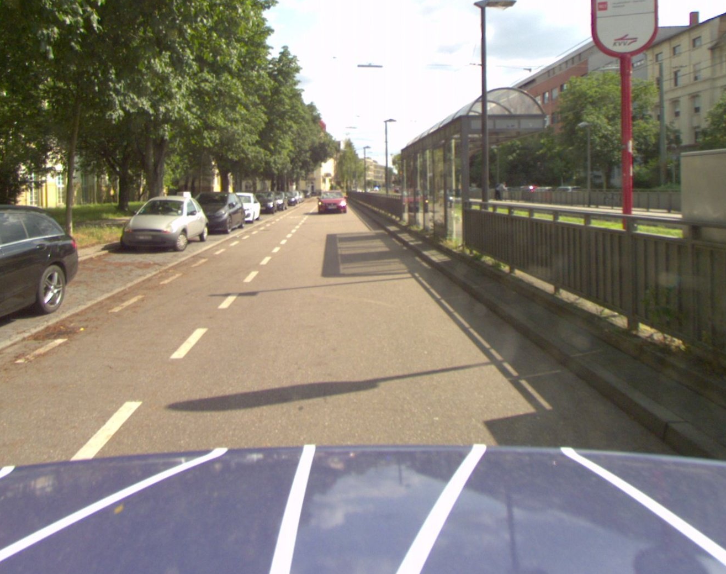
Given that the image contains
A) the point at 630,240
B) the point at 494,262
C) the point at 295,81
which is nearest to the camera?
the point at 630,240

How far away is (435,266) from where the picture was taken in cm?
1003

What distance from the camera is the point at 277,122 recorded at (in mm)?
34744

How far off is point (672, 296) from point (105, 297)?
778 centimetres

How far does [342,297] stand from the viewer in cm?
795

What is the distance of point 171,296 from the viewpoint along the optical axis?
818 cm

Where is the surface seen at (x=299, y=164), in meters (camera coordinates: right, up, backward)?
(-8.40, 15.57, -62.30)

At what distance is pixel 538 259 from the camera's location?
635 cm

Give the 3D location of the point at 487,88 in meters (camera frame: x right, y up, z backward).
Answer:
(2.11, 3.43, -8.50)

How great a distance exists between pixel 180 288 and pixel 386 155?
1663 cm

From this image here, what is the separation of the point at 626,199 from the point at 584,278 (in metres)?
0.92

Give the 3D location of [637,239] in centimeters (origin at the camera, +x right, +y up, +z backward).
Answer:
(236, 45, -466)

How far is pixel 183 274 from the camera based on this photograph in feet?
33.7

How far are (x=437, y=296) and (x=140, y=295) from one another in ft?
16.1

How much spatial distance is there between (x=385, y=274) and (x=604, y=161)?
41191 millimetres

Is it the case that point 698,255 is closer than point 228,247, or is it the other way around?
point 698,255

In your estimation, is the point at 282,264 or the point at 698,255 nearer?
the point at 698,255

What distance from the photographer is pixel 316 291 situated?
8.44 meters

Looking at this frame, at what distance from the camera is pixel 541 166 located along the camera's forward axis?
69.1m

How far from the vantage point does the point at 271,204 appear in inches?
1250

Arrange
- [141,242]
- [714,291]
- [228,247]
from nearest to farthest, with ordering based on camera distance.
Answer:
[714,291]
[141,242]
[228,247]

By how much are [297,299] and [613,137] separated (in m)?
42.3

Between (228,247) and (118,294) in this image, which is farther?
(228,247)
